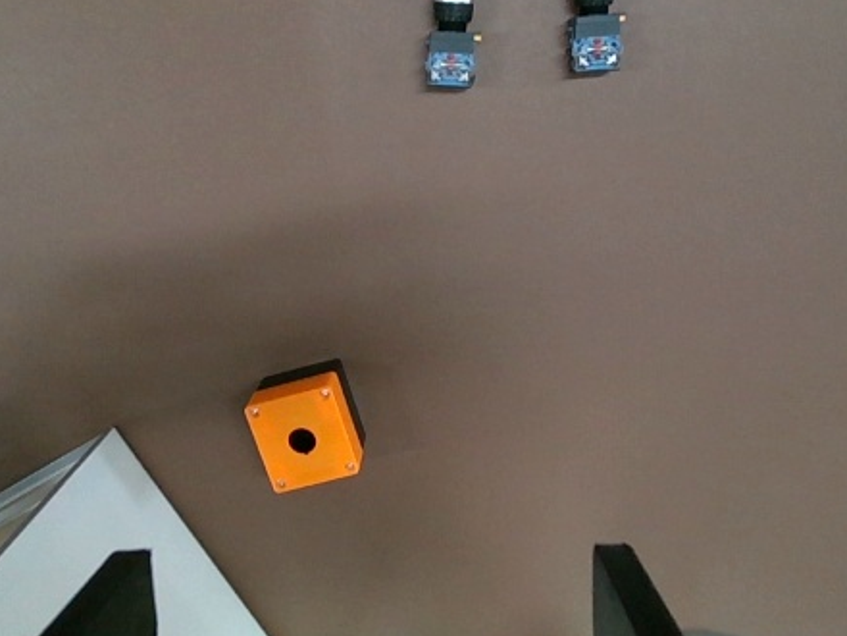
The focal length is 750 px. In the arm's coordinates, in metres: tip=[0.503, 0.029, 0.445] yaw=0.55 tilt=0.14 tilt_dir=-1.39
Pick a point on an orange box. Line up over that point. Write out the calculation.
Orange box: at (301, 415)
Where the gripper would land: (433, 224)
Error right in the picture ≈ -0.102 m
Error up in the picture ≈ -0.142 m
Picture right, in the arm's axes = (cos(yaw), sin(yaw)) = (cos(0.55), sin(0.55)) = (0.853, 0.523)
Picture up, in the arm's axes = (-sin(yaw), cos(yaw)) = (-0.523, 0.853)
Move = error right × picture right + error up × picture up = -0.102 × (0.853, 0.523) + (-0.142) × (-0.523, 0.853) = (-0.013, -0.174) m
Target = tip + move = (0.503, 0.029) + (-0.013, -0.174) = (0.490, -0.145) m
Distance to move = √((-0.013)² + (-0.174)²) = 0.174 m
Lined up before the move (within 0.02 m)? 0.174 ≥ 0.02, so no
